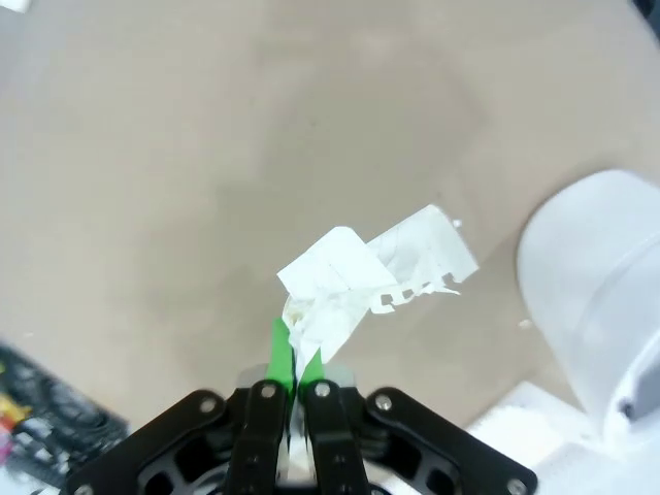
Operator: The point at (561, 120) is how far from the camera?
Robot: Approximately 19.7 cm.
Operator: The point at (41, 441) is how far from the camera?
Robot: Approximately 59.2 cm.
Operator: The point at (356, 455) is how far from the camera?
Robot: Approximately 8.1 cm.
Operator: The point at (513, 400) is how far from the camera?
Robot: Approximately 30.9 cm.
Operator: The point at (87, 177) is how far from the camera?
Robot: Approximately 22.4 cm.
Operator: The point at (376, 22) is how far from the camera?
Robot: Approximately 17.7 cm.
